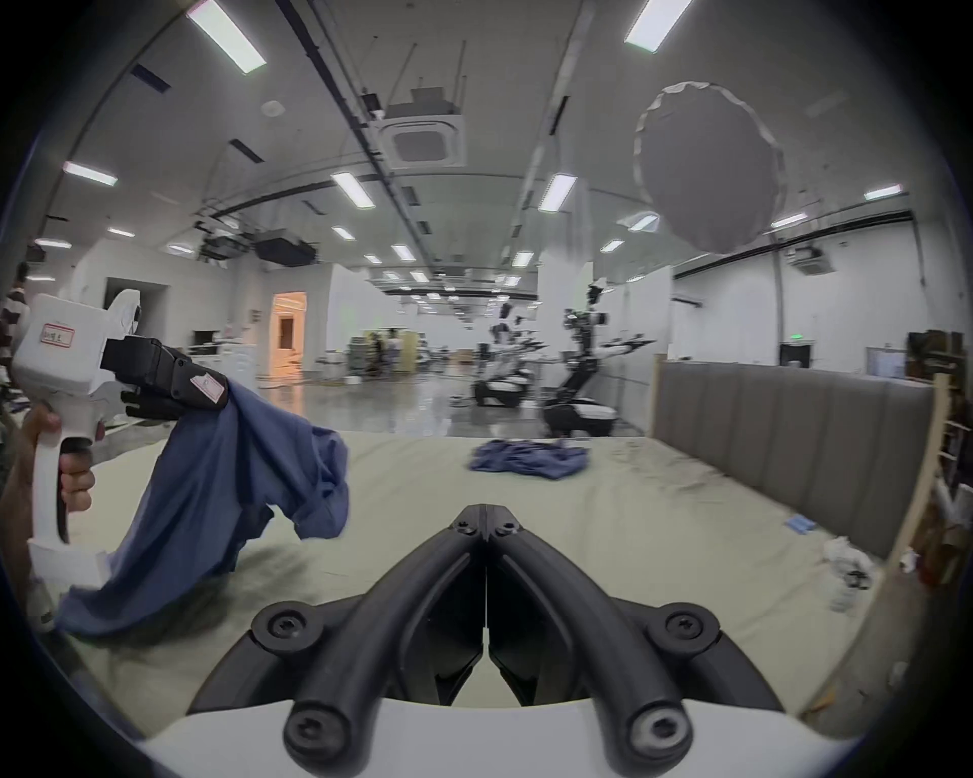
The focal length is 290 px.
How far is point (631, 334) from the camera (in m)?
3.148
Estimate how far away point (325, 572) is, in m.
0.321
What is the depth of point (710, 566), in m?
0.327
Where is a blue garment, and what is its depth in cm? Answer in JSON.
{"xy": [549, 460], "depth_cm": 77.4}
